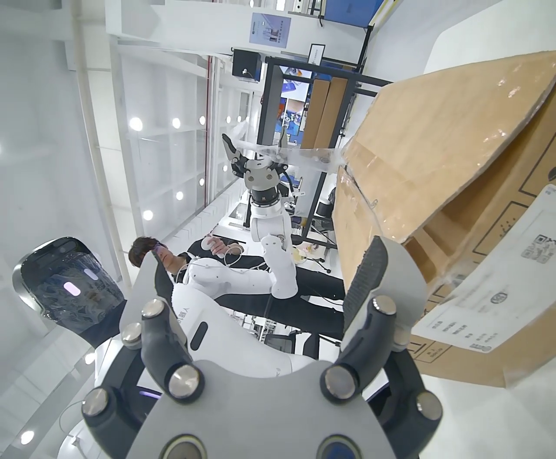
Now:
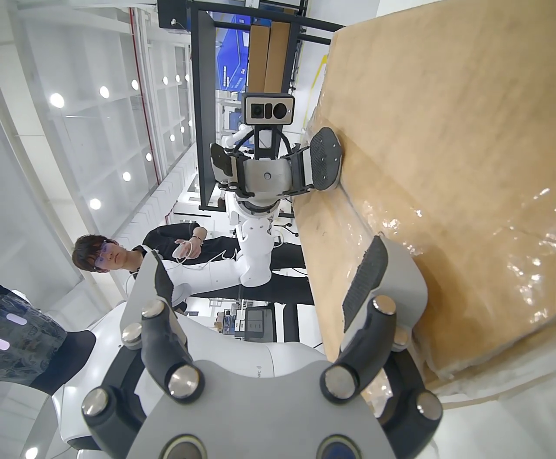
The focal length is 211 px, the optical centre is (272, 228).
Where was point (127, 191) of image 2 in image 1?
[177, 208]
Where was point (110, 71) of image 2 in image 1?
[185, 107]
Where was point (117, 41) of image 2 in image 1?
[194, 82]
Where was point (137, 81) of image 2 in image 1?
[205, 117]
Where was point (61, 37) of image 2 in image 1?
[150, 74]
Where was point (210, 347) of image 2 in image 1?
[240, 339]
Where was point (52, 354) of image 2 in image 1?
[109, 309]
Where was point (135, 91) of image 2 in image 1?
[202, 125]
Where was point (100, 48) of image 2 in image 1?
[180, 87]
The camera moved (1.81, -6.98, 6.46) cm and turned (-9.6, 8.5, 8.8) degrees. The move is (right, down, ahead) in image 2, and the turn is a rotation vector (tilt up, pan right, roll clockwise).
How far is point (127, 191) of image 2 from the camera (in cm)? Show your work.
In image 1: (177, 208)
Lens distortion: small
Corrected for the turn = (177, 208) rotated by (9.6, -8.5, -8.8) degrees = (128, 187)
Shift in y = 187 - 191 = -4 px, too small to triangulate
Estimated depth ≈ 500.8 cm
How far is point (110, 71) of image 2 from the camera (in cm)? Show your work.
In image 1: (185, 107)
Lens distortion: too large to triangulate
Estimated depth ≈ 409.7 cm
